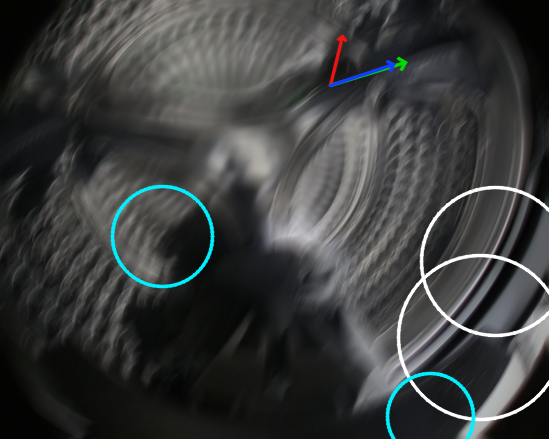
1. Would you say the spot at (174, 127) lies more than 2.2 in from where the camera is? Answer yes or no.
yes
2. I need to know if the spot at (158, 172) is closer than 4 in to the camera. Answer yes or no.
no
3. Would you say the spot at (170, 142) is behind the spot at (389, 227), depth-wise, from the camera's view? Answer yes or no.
no
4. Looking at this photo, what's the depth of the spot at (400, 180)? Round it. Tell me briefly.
Depth: 8 in.
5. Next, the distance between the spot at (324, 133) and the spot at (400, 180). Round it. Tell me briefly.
I'd say 7 in.
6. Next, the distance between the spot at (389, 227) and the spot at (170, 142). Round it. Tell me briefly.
Roughly 14 in in a straight line.
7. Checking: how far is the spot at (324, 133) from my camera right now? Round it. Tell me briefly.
Roughly 7 in.
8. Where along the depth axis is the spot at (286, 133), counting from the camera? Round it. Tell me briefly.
7 in, roughly.
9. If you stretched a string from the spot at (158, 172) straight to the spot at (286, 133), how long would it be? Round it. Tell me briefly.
The distance is about 6 in.
